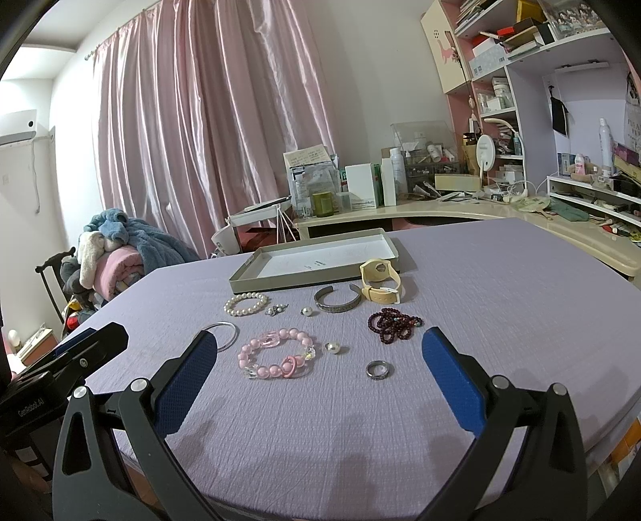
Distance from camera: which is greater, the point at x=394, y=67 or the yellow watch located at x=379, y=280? The point at x=394, y=67.
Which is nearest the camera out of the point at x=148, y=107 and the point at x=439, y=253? The point at x=439, y=253.
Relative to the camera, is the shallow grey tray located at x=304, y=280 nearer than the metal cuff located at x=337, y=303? Nope.
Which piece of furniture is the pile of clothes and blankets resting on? The pile is resting on a dark chair.
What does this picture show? Black gripper jaws with blue pads reach over a table with a lilac cloth, where jewellery and a shallow tray are laid out in a room with a cluttered desk and shelves.
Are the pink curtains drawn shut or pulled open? Drawn shut
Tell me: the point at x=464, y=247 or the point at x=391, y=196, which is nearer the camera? The point at x=464, y=247.
